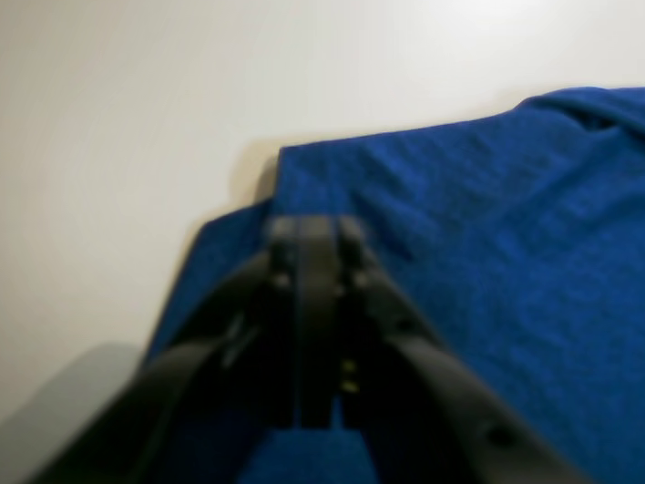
The scene depth at the spot at (437, 249) is 23 cm.
Straight-line distance, the spot at (437, 249) to the spot at (72, 70): 18 cm.
Between the spot at (549, 318) and the spot at (11, 28), the one that lies farther from the camera is the spot at (549, 318).
The estimated depth of the spot at (72, 70) from the camera is 21 cm.
